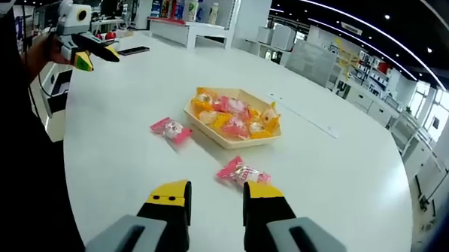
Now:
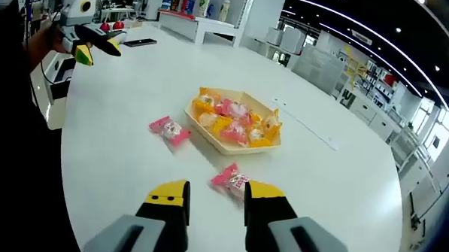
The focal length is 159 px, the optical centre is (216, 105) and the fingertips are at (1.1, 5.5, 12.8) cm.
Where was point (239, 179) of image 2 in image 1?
[244, 170]
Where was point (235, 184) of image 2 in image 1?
[241, 175]
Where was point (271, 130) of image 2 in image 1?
[270, 122]
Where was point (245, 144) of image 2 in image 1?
[246, 137]
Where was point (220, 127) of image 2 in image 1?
[221, 123]
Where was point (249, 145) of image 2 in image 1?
[250, 137]
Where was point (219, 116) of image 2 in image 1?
[219, 112]
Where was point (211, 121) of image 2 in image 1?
[212, 118]
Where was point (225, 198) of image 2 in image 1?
[231, 190]
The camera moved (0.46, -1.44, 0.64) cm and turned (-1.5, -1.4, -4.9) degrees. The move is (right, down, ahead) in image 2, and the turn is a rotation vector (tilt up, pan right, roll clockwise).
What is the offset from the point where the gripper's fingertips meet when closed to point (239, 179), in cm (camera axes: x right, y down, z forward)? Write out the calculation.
Same point in image 1: (244, 170)
Lens distortion: too large to triangulate
Estimated depth ≈ 20.7 cm
Right of the camera ≈ 3.3 cm
Down from the camera ≈ 10.5 cm
From the fingertips = (right, down, depth) - fingertips = (3.3, 10.5, 20.7) - (1.1, 5.5, 12.8) = (2.2, 5.0, 7.9) cm
Between the fingers? no
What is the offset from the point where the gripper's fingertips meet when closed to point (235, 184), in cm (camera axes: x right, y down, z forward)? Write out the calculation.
Same point in image 1: (241, 175)
Lens distortion: too large to triangulate
Estimated depth ≈ 20.0 cm
Right of the camera ≈ 2.6 cm
Down from the camera ≈ 10.9 cm
From the fingertips = (right, down, depth) - fingertips = (2.6, 10.9, 20.0) - (1.1, 5.5, 12.8) = (1.5, 5.4, 7.2) cm
Between the fingers? no
